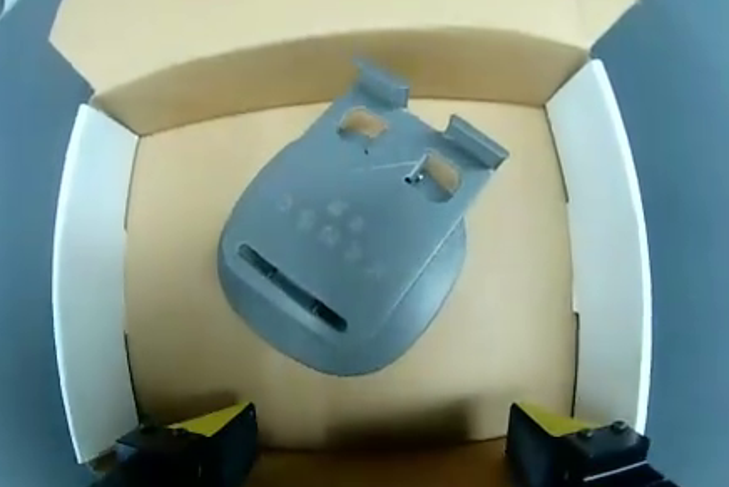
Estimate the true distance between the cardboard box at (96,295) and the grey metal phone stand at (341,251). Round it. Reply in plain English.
Measured in 3D, the distance from the cardboard box at (96,295) to the grey metal phone stand at (341,251) is 4in.
